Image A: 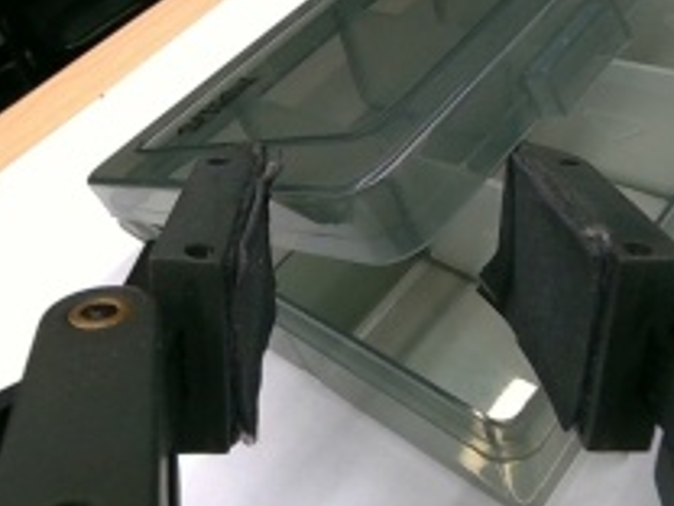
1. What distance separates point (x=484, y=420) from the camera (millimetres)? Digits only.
118
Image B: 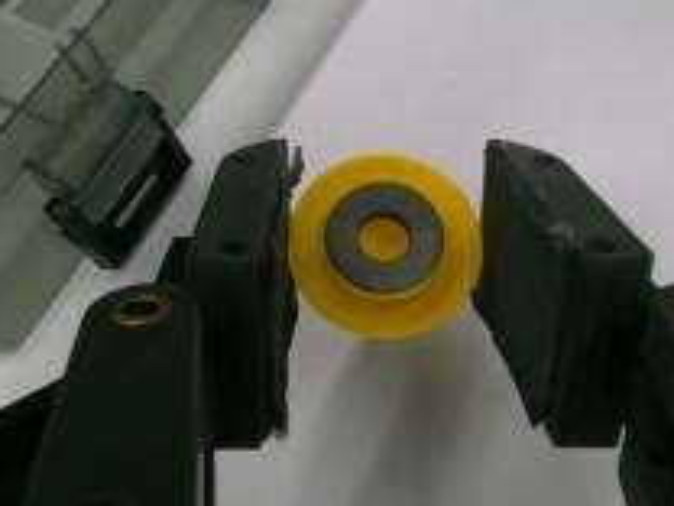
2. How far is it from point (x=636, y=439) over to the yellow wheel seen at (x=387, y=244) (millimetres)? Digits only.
38
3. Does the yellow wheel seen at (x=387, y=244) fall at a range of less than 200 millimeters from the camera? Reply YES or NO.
YES
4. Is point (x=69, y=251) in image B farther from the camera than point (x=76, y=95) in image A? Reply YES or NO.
NO
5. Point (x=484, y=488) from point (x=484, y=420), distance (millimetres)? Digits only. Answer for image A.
38
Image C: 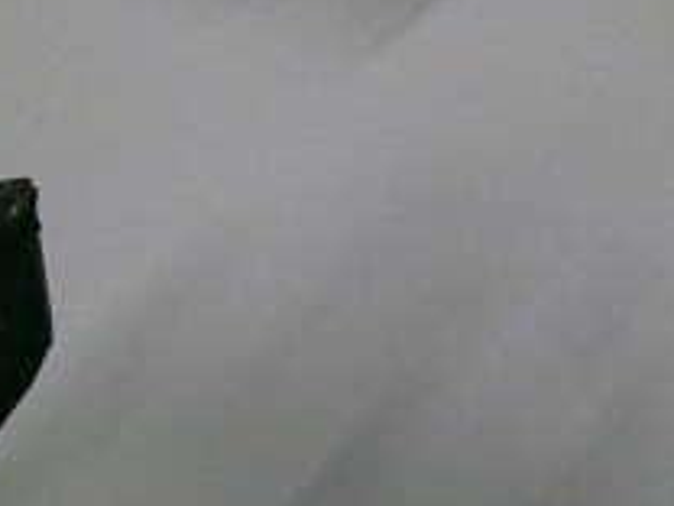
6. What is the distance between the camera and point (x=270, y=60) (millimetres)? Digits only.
198
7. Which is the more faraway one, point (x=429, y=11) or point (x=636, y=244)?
point (x=429, y=11)
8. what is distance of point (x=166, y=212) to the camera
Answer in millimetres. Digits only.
173
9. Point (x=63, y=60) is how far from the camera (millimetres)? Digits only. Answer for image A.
1021
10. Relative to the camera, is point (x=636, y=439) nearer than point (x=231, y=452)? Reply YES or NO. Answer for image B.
YES
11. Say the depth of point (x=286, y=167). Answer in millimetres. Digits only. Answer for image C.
176
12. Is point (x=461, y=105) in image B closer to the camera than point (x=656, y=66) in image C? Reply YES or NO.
YES
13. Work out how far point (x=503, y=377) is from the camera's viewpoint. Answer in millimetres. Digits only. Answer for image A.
168
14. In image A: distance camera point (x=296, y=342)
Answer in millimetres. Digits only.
168
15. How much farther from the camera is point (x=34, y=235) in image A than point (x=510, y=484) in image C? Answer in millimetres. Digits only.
135
